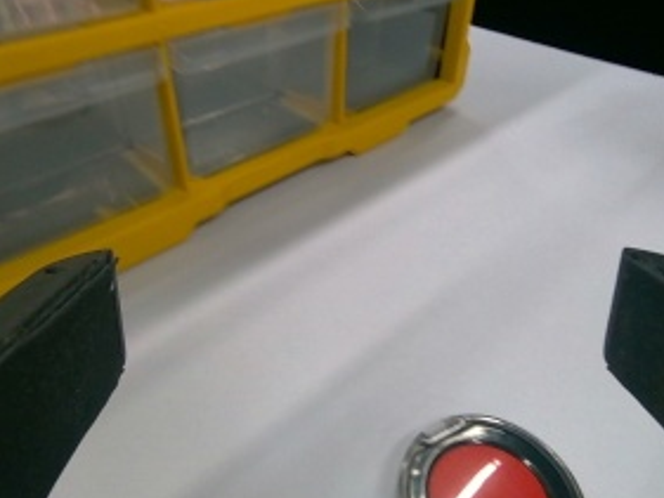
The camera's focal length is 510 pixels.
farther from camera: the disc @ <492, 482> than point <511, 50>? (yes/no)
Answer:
no
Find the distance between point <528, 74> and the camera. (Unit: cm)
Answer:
about 49.3 centimetres
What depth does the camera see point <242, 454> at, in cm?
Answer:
about 19.6 centimetres
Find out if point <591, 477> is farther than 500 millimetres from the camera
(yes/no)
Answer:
no
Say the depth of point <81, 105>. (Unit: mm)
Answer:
about 210 millimetres
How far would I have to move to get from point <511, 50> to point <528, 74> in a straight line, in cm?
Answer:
about 6.6 centimetres
